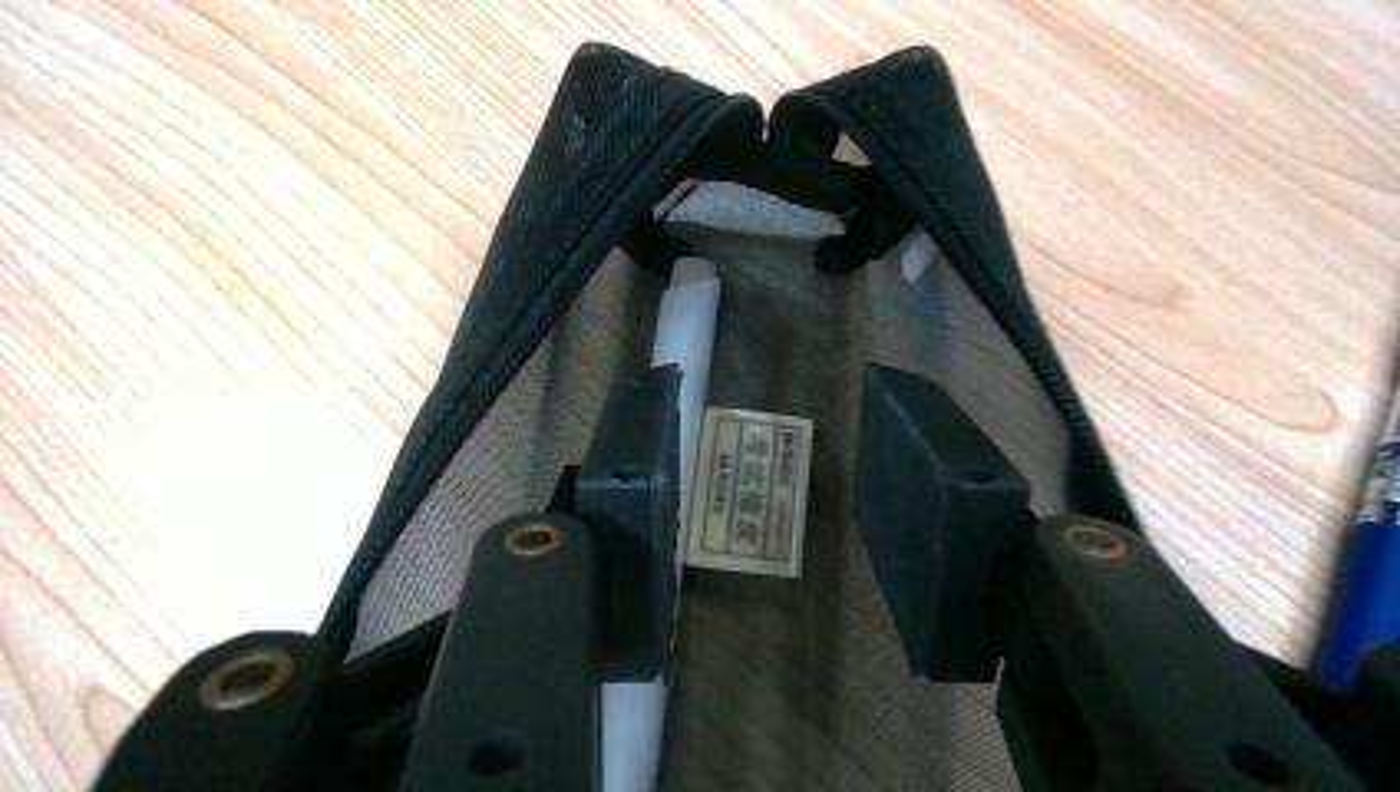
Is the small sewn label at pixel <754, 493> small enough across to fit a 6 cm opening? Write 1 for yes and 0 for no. 1
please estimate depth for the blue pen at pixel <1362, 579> around 14.4 cm
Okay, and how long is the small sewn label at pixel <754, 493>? around 3.3 cm
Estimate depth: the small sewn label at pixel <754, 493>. around 14.8 cm
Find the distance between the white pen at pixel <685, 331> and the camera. around 15.4 cm
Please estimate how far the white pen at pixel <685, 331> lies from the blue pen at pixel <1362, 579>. around 14.7 cm
